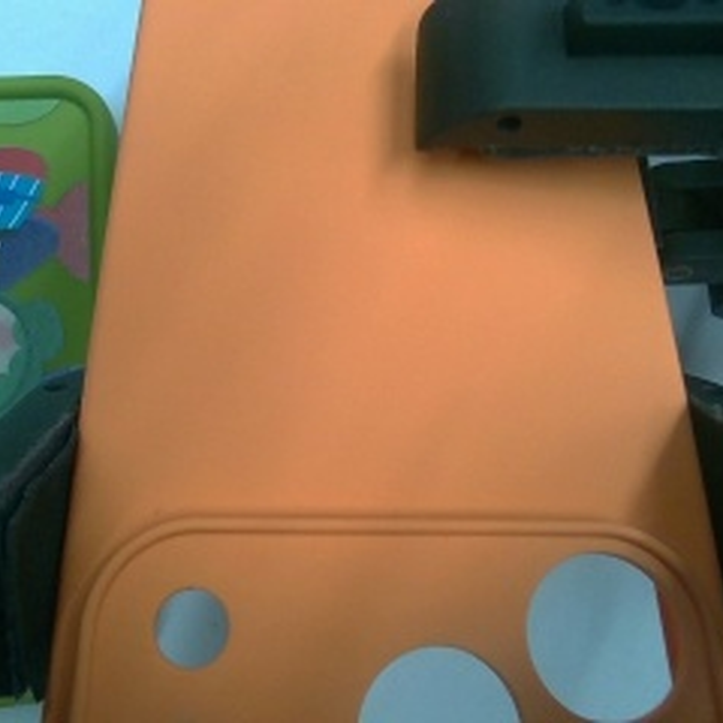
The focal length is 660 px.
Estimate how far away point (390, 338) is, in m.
0.07
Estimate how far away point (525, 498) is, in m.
0.07
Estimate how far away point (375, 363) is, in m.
0.07
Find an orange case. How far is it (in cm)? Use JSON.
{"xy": [384, 414], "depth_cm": 7.2}
